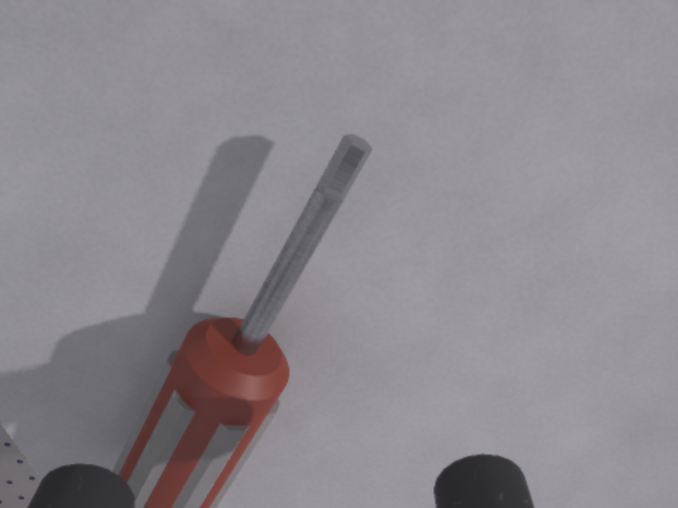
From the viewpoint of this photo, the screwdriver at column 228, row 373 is 115 millimeters away.
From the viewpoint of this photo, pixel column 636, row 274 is 126 millimeters away.
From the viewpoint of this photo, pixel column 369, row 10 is 102 millimeters away.
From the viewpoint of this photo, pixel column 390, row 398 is 143 millimeters away.
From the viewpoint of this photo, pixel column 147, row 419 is 128 millimeters away.
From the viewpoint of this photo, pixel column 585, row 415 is 145 millimeters away.
